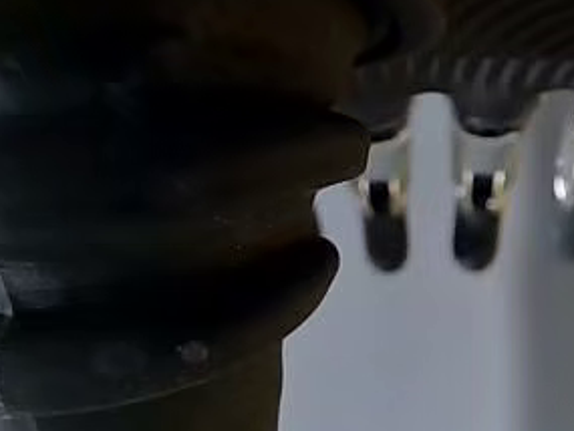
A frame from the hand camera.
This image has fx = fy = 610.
Question: How much distance separates the camera from pixel (200, 178)?
a) 1.2 inches
b) 8.3 inches
c) 2.3 inches
d) 4.4 inches
Answer: c)

Question: What's the distance to pixel (15, 286) from the camera position?
a) 2.6 inches
b) 1.8 inches
Answer: a)

Question: what depth is pixel (303, 162) at
a) 10.6 inches
b) 2.6 inches
c) 6.6 inches
d) 4.1 inches
Answer: b)

